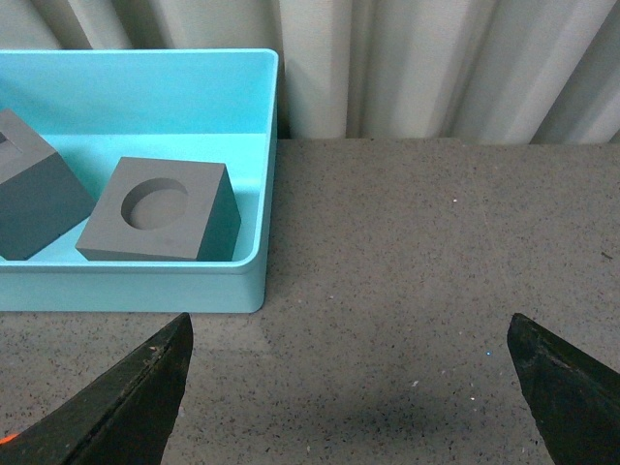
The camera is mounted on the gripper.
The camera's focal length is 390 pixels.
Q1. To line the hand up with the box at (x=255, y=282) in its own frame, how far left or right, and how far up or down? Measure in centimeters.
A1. You'd move 4.8 centimeters to the left and 9.6 centimeters down.

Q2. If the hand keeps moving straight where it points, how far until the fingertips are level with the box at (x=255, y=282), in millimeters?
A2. Roughly 146 millimeters ahead of the tips.

